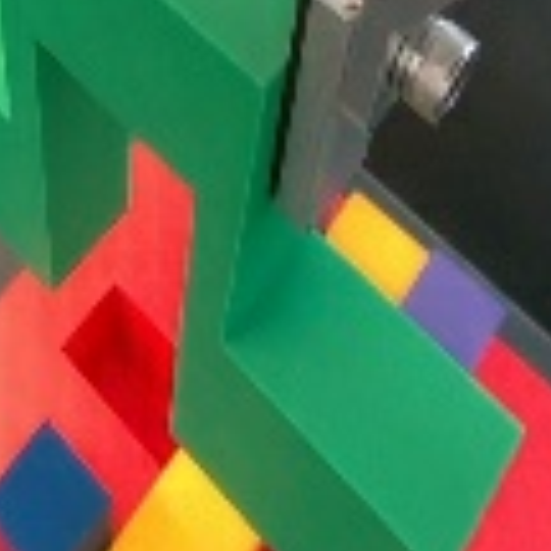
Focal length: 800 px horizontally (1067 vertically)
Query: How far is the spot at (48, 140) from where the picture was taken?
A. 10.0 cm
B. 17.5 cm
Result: B. 17.5 cm
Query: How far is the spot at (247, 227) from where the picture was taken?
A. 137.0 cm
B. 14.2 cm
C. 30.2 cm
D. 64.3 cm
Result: B. 14.2 cm
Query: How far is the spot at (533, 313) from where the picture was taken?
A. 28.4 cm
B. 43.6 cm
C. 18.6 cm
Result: B. 43.6 cm
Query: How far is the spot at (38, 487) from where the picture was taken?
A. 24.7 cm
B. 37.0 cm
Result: A. 24.7 cm
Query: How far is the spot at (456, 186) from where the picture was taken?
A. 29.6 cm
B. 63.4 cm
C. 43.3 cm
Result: C. 43.3 cm
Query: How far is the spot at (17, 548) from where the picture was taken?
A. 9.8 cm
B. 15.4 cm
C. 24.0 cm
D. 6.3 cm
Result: C. 24.0 cm
